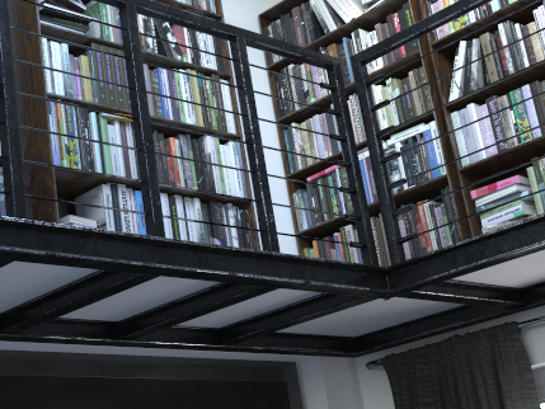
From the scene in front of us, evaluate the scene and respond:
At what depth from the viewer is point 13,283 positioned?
11.5ft

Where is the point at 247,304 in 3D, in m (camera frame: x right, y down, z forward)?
(-0.10, 0.38, 4.27)

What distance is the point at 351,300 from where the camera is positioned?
13.7 feet

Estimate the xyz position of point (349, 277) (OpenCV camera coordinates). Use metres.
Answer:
(0.26, 0.25, 3.96)

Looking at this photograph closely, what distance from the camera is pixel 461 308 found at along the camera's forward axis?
4.93 m

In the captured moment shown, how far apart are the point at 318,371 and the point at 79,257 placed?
2309mm

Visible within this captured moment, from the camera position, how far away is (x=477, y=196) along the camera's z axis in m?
4.67

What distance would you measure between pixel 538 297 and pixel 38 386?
6.66ft

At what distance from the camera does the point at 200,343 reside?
4.52 meters

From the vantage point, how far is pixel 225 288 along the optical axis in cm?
391

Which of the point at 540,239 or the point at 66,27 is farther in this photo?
the point at 66,27

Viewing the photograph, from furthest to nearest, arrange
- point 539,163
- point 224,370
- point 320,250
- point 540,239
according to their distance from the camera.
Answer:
point 320,250 → point 224,370 → point 539,163 → point 540,239

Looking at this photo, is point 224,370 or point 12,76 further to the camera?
point 224,370

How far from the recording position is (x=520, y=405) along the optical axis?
182 inches

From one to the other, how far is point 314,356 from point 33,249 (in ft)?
7.90

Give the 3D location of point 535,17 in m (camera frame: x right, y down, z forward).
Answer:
(1.04, -0.75, 4.61)

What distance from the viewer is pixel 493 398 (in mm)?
4699

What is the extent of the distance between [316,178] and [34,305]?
73.8 inches

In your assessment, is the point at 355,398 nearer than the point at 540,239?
No

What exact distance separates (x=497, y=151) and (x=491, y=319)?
725 mm

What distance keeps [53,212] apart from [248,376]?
4.68 ft

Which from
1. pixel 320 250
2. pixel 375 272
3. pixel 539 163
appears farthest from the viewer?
pixel 320 250

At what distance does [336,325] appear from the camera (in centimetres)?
493
